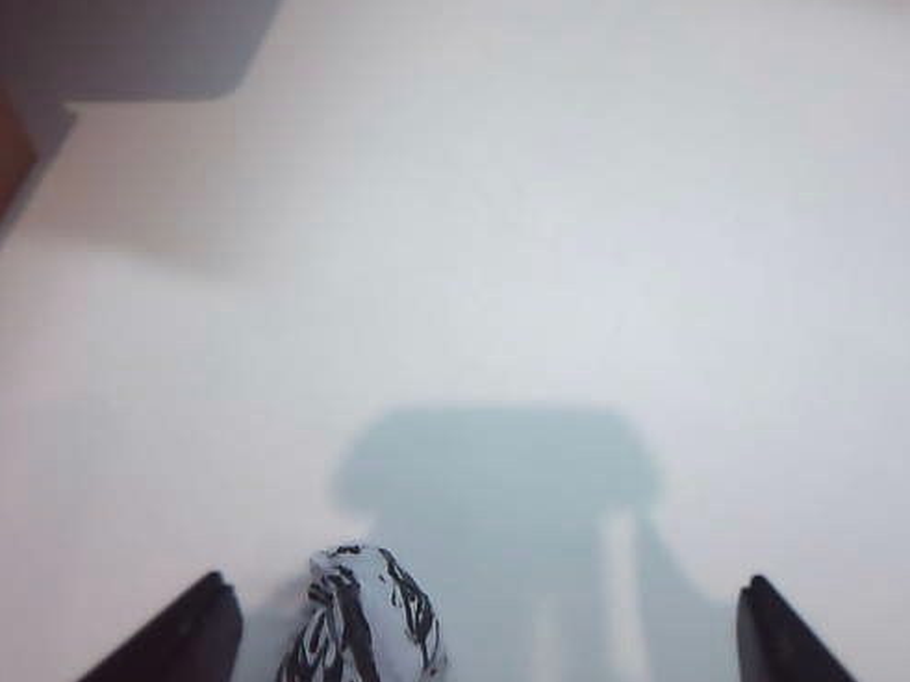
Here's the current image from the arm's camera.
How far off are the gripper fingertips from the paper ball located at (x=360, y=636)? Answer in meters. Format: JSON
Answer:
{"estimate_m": 0.114}
